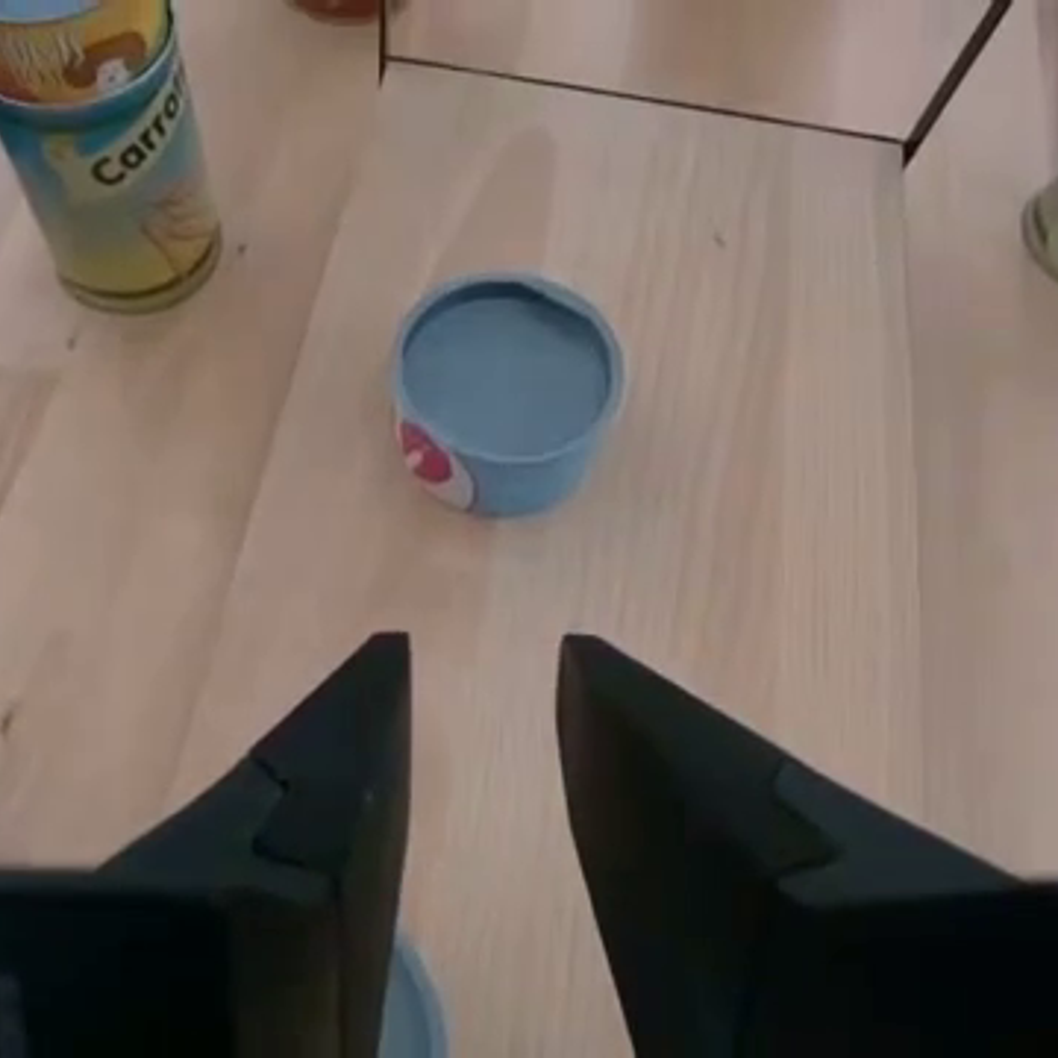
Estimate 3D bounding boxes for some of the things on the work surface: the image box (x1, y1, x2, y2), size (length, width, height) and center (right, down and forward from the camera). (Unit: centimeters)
small blue-grey can: [394, 273, 626, 517]; [6.7, 6.3, 3.3]; [-0.7, -3.8, 28.4] cm

